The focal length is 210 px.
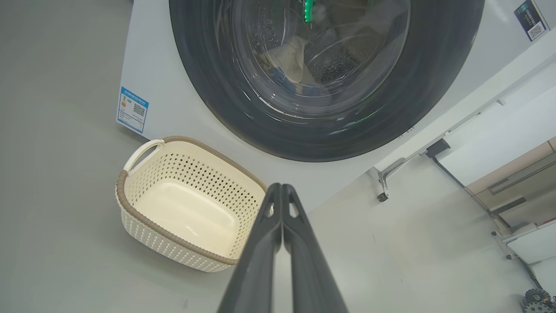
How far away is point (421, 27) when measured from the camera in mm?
311

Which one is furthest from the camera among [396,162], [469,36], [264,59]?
[396,162]

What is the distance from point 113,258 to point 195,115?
30.9cm

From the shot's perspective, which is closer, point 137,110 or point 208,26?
point 208,26

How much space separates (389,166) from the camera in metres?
1.229

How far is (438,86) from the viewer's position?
1.119 feet

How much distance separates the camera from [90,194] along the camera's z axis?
0.368 metres

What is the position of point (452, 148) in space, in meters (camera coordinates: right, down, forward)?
(2.128, -0.234, 2.528)

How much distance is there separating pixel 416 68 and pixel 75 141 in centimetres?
63.3

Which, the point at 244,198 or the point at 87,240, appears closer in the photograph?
the point at 87,240

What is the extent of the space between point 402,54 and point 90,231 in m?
0.604

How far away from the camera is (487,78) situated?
0.339 m

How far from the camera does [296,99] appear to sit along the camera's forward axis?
425 mm

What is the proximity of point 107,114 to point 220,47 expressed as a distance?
315 millimetres

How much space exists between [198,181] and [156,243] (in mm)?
194

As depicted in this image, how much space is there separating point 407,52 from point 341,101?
131 mm

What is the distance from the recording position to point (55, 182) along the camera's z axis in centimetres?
33.7

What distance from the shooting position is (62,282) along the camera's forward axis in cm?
28.9

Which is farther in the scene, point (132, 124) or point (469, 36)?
point (132, 124)

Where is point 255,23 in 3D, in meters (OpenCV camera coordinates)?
(-0.042, -0.254, 0.366)

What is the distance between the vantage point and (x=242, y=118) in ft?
1.339

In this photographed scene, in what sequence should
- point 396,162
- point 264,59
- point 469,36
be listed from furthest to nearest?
point 396,162 → point 264,59 → point 469,36

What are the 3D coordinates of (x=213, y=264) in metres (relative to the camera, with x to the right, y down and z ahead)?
(-0.115, 0.171, 0.368)
